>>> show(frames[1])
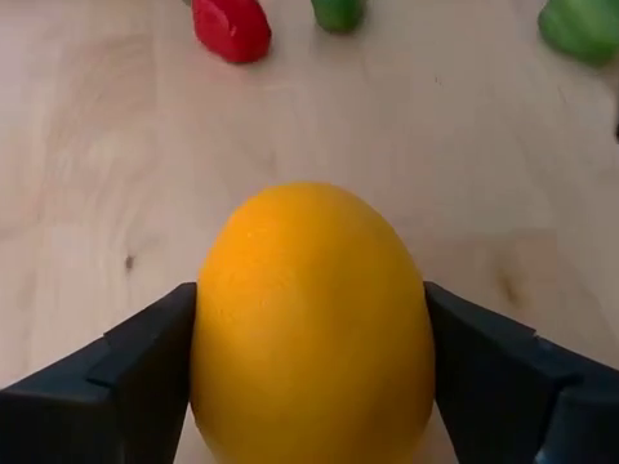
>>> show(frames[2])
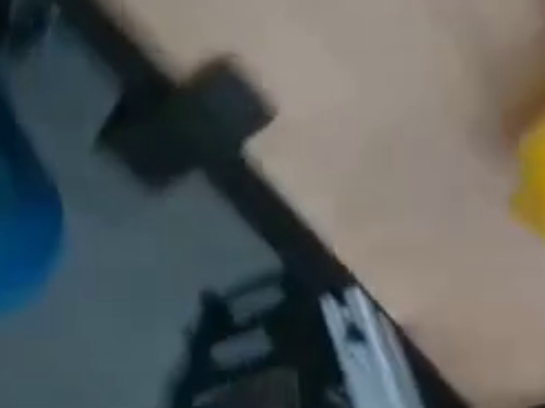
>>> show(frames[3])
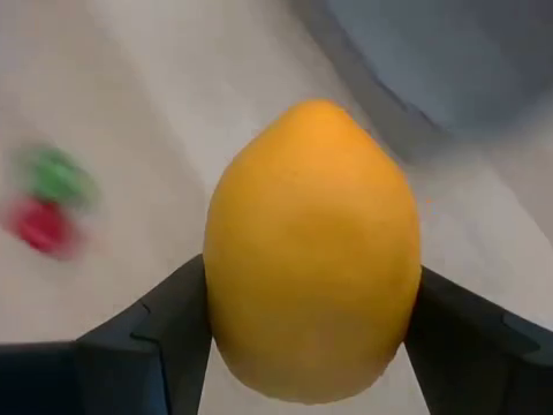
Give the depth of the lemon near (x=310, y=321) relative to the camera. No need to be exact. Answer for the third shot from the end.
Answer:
75 mm
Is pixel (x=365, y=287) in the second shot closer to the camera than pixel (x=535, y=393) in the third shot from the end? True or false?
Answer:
false
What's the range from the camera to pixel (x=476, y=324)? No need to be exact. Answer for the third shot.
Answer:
68 mm
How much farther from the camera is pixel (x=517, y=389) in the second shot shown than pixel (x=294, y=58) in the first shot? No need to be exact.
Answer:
123 mm
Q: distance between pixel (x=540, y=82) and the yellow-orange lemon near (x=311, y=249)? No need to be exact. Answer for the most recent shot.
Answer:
204 mm
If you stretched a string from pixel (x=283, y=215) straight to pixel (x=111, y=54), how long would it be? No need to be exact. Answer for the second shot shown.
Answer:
75 mm
